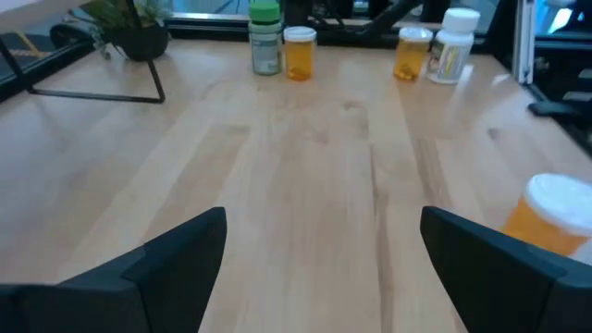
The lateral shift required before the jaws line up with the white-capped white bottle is 201 mm right.
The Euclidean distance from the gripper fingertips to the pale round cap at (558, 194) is 168 mm.
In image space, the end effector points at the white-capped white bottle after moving up.
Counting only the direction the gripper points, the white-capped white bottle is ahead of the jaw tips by 343 mm.
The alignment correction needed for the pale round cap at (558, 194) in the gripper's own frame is 150 mm right and 22 mm down.
